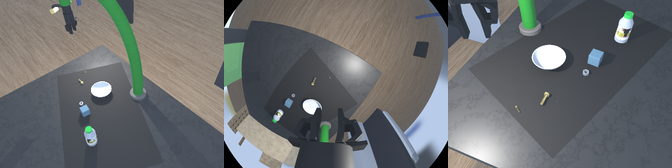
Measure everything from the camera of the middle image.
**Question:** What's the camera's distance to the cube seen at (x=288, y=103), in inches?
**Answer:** The depth is 15.9 inches.

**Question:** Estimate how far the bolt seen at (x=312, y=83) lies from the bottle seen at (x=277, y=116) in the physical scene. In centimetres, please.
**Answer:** roughly 37.4 centimetres

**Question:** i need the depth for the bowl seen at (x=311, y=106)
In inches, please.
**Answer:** Roughly 18.0 inches.

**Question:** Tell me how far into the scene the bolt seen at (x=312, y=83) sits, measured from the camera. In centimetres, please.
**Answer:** 39.3 centimetres from the camera.

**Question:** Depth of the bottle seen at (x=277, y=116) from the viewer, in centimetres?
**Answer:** Depth: 41.2 centimetres.

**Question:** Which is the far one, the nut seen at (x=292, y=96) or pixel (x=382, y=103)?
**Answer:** Pixel (x=382, y=103) sits farther back.

